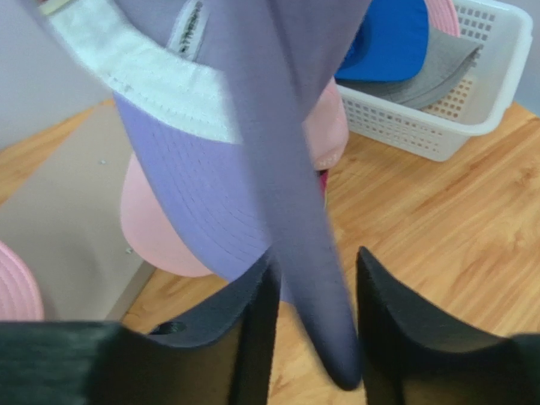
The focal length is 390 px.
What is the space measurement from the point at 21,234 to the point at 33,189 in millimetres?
70

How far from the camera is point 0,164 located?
1.929 ft

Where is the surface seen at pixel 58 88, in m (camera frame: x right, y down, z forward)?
(-0.295, -0.161, 0.591)

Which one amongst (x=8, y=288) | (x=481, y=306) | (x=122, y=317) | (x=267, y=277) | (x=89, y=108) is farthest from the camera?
(x=89, y=108)

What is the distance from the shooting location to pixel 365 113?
0.456m

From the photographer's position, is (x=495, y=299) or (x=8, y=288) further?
(x=495, y=299)

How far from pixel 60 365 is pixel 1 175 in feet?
2.113

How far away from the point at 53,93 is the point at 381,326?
62.9 cm

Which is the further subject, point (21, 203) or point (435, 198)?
point (21, 203)

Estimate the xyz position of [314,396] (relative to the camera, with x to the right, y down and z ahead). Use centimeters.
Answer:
(4.3, 18.6, 36.7)

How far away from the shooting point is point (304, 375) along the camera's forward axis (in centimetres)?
37.9

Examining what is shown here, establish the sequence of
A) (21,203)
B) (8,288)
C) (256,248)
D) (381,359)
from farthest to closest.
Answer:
(21,203), (8,288), (256,248), (381,359)

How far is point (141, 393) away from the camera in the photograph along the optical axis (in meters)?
0.044

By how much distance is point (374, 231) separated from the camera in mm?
455

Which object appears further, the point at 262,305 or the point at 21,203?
the point at 21,203

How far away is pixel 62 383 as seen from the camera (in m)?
0.033

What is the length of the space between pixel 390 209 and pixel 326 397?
227 millimetres

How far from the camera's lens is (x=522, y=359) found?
32 millimetres

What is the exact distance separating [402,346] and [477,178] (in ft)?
1.581

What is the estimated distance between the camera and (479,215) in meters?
0.447

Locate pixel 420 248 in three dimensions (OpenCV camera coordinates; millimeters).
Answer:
(175, 53, 435)

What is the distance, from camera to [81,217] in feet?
1.669

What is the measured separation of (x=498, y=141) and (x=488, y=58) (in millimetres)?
125
